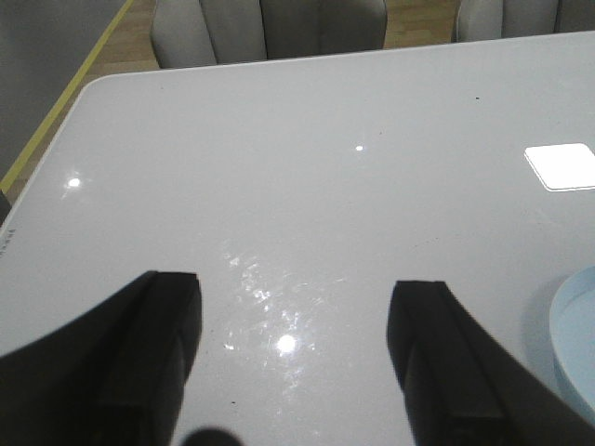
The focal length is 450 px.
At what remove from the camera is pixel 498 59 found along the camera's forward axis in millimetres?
747

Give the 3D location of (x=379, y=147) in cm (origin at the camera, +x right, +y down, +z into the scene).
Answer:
(10.8, -7.3, 60.3)

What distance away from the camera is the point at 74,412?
7.0 cm

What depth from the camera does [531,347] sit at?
38.4 cm

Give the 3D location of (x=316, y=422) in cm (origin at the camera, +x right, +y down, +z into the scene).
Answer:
(1.4, 17.0, 35.4)

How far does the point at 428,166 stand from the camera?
0.565 meters

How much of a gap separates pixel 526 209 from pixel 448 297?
45.2cm

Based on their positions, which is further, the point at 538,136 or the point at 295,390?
the point at 538,136

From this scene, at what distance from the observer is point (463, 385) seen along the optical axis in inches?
3.01

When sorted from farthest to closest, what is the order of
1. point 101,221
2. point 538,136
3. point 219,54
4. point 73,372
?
point 219,54, point 538,136, point 101,221, point 73,372

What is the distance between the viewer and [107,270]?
1.593 feet

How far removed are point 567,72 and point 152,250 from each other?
65.2cm

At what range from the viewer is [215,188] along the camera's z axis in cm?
57.0

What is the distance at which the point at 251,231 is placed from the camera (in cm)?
50.8

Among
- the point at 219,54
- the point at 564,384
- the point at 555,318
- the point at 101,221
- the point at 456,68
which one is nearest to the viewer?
the point at 564,384

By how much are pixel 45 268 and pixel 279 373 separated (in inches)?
11.35

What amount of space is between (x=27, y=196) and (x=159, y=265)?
0.778 ft

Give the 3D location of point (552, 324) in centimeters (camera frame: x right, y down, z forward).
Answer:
(20.8, 10.0, 37.6)

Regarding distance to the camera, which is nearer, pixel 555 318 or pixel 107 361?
pixel 107 361

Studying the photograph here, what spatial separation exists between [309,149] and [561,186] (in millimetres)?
303

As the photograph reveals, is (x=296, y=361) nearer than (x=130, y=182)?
Yes

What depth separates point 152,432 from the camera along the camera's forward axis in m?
0.077

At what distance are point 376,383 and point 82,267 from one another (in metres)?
0.327
